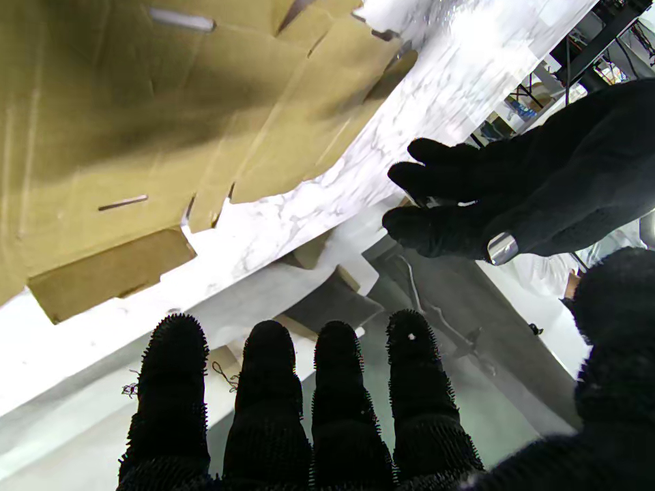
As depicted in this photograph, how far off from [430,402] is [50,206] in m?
0.182

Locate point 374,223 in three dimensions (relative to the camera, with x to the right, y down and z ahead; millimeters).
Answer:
(136, -64, 1075)

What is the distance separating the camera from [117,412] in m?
0.599

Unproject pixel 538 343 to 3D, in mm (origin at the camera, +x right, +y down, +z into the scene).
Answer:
(660, 306, 1129)

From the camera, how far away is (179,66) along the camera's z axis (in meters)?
0.163

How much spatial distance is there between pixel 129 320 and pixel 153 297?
35 mm

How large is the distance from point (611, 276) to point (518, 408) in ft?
3.486

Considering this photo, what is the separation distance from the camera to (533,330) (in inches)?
45.53

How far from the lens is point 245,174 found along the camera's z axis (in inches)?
10.84

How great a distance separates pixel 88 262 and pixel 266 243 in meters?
0.251

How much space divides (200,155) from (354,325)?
71.4cm

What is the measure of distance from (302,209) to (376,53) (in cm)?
22.4

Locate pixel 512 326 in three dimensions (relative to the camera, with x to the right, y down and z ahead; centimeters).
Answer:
(57.6, 25.1, 112.8)

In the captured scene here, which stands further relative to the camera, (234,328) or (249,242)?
(234,328)

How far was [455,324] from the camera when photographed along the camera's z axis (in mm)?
1034

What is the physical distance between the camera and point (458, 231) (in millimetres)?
218

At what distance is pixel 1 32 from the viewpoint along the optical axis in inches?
4.39

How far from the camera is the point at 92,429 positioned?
575 mm

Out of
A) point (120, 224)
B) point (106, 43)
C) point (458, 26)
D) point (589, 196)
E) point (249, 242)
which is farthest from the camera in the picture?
point (249, 242)

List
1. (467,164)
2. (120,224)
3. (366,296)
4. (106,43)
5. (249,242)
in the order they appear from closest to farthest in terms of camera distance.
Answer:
(106,43), (120,224), (467,164), (249,242), (366,296)

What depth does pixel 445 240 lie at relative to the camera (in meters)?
0.222

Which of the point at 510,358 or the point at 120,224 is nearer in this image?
the point at 120,224
